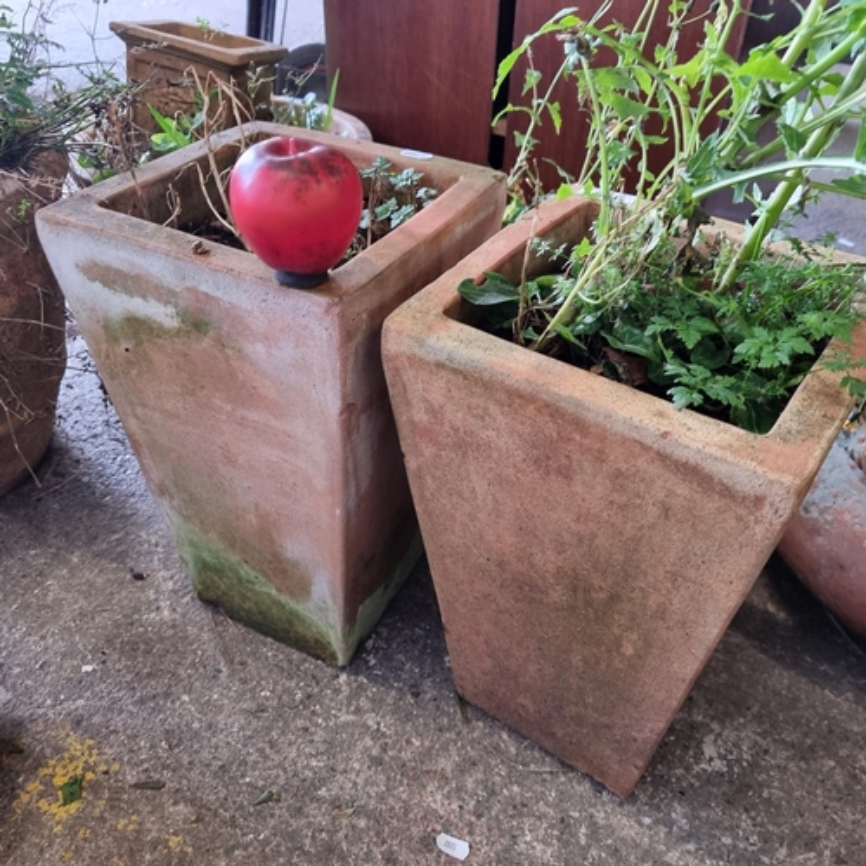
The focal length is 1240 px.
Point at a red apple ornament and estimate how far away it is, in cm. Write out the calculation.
Location: (297, 206)
Endpoints: (276, 137), (319, 283)
Span in pixels = √((319 - 276)² + (283 - 137)²) = 152 px
True span ≈ 12.4 cm
Depth = focal length · true span / span in pixels = 1240 · 12.4 / 152 = 101.2 cm
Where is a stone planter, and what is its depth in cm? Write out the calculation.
Location: (262, 385)
Endpoints: (194, 146), (345, 660)
Span in pixels = √((345 - 194)² + (660 - 146)²) = 536 px
True span ≈ 52.1 cm
Depth = focal length · true span / span in pixels = 1240 · 52.1 / 536 = 120.5 cm
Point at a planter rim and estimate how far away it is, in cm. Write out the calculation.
Location: (246, 260)
Endpoints: (38, 215), (503, 177)
Span in pixels = √((503 - 38)² + (215 - 177)²) = 467 px
True span ≈ 43.7 cm
Depth = focal length · true span / span in pixels = 1240 · 43.7 / 467 = 116.0 cm
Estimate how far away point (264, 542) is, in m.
1.321
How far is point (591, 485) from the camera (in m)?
1.036
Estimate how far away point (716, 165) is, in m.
1.015
